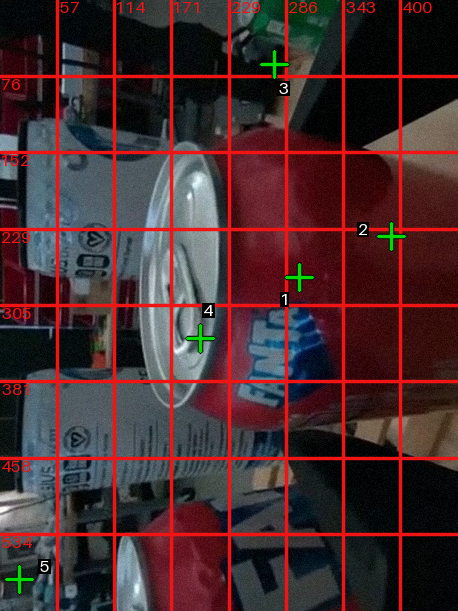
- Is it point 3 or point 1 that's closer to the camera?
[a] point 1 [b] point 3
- a
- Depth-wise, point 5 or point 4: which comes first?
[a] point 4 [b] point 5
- a
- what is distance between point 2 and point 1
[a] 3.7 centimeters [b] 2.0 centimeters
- b
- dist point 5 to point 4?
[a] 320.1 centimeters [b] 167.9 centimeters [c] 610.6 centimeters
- c
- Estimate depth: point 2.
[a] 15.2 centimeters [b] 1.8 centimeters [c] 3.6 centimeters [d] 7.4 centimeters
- d
